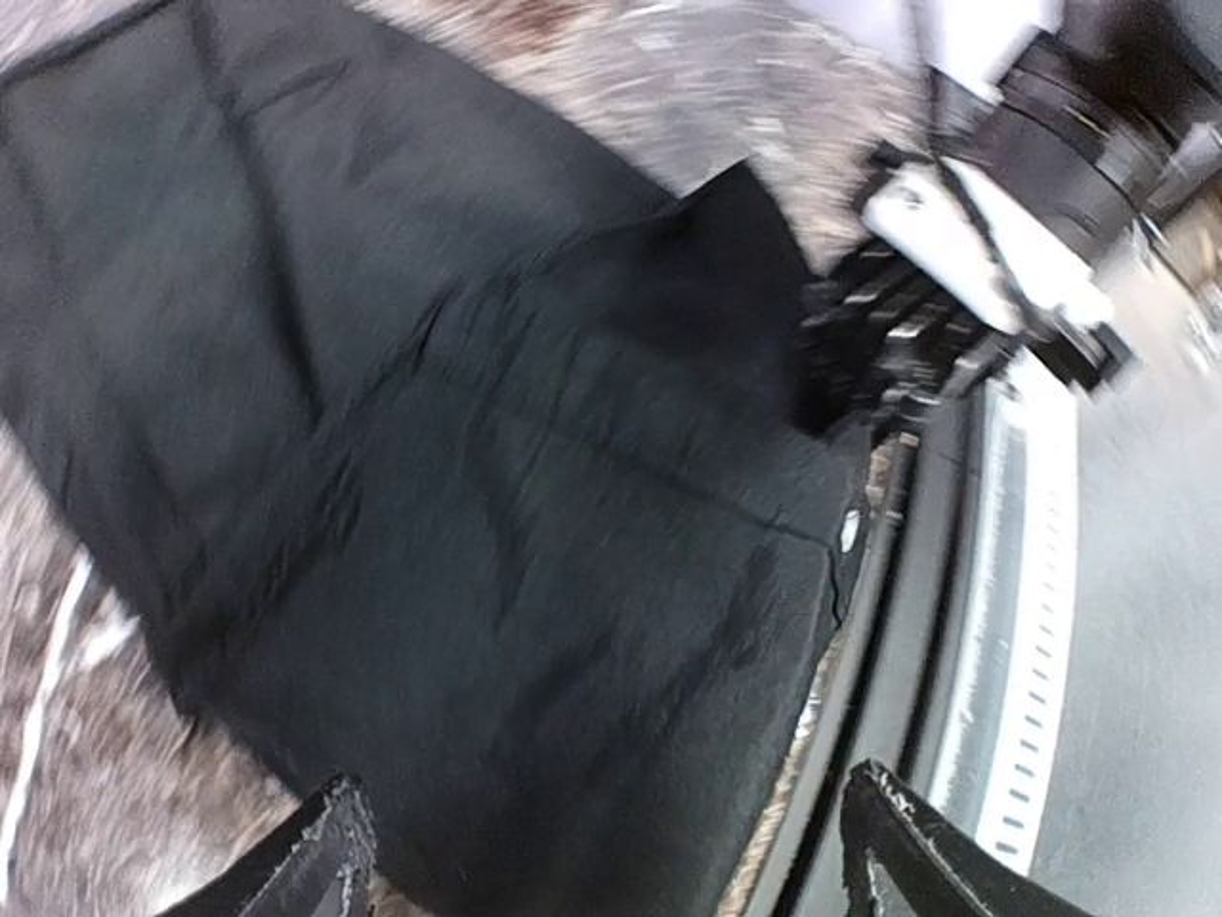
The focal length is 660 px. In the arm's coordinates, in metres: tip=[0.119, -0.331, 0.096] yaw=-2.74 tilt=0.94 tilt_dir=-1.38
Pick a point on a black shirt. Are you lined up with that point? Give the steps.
Black shirt: pixel (480, 497)
Going straight down, the gripper lands at: (530, 798)
Offset right in the picture ≈ -0.017 m
Offset up in the picture ≈ 0.085 m
Picture right, in the arm's axes = (cos(yaw), sin(yaw)) = (cos(-2.74), sin(-2.74)) = (-0.920, -0.391)
Picture up, in the arm's axes = (-sin(yaw), cos(yaw)) = (0.391, -0.920)
Move = offset right * picture right + offset up * picture up = -0.017 * (-0.920, -0.391) + 0.085 * (0.391, -0.920) = (0.049, -0.072) m
Target = tip + move = (0.119, -0.331) + (0.049, -0.072) = (0.168, -0.403) m
Distance to move = sqrt(0.049^2 + (-0.072)^2) = 0.087 m
Lined up (within 0.02 m)? 0.087 >= 0.02, so no
